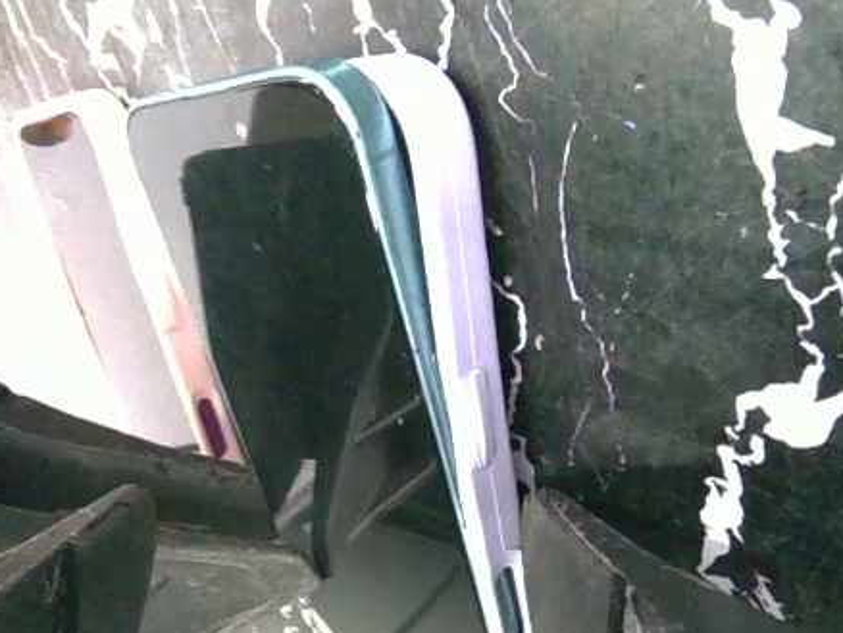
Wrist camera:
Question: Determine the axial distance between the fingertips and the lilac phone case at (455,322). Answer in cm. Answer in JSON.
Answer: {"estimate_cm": 1.0}

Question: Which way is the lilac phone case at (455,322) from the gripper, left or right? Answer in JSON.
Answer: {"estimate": "right"}

